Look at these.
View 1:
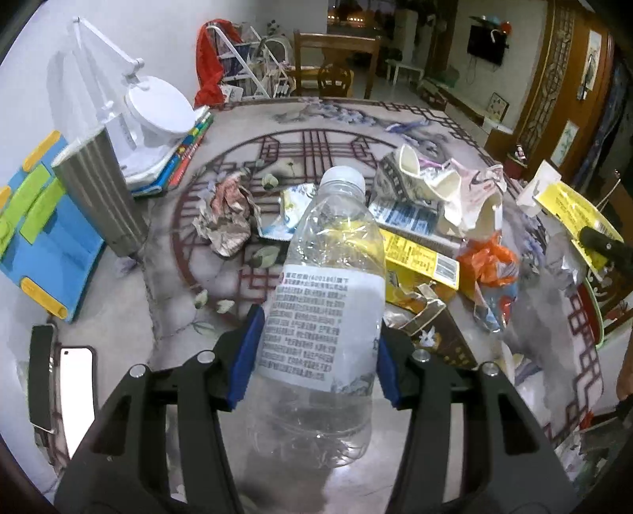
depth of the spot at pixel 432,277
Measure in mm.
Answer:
about 187 mm
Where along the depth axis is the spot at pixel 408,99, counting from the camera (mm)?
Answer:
about 2938 mm
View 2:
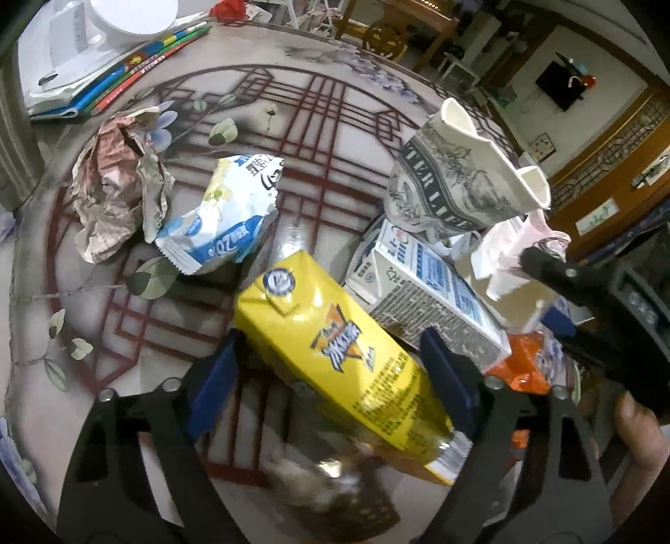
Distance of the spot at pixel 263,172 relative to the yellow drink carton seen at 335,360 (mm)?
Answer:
about 111 mm
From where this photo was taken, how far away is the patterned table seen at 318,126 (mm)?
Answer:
about 231 mm
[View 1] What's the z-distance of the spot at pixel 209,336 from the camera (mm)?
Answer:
about 210 mm
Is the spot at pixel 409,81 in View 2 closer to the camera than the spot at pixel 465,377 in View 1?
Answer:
no
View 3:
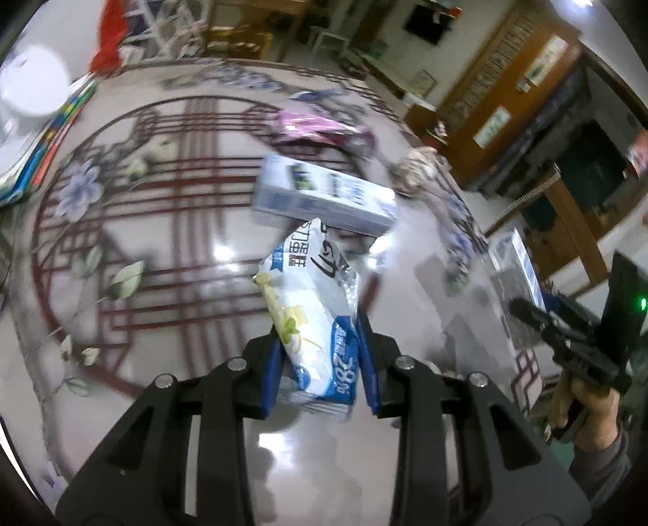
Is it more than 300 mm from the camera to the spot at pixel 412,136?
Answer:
yes
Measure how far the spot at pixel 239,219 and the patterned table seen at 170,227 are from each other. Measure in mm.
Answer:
about 68 mm
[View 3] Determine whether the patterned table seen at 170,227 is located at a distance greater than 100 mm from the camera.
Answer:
yes
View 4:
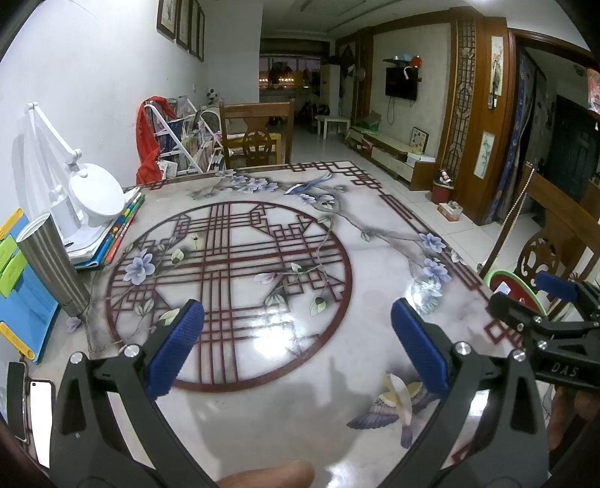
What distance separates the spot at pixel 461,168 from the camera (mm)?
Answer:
about 1984 mm
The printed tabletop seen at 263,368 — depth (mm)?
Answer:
about 227 mm
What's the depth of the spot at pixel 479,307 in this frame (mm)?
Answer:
about 278 mm
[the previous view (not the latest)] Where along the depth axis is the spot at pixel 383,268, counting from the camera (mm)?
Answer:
about 264 mm
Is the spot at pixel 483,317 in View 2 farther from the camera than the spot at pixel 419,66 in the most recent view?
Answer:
no
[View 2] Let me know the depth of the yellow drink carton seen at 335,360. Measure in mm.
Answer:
about 88 mm
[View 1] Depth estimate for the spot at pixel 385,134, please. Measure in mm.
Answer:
about 474 mm
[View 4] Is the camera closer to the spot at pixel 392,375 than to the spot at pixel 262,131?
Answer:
yes
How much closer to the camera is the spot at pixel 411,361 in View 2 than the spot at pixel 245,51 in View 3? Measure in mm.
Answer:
679 mm
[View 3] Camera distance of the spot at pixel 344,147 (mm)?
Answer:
about 349 mm
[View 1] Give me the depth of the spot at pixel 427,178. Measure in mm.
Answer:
about 206 mm
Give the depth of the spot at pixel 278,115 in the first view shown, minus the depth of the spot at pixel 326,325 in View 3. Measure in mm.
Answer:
420 mm
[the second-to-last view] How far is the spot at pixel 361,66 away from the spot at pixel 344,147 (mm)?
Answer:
about 3330 mm
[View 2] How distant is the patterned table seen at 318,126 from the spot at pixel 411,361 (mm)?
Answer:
about 227 mm
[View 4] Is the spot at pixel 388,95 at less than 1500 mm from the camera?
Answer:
no
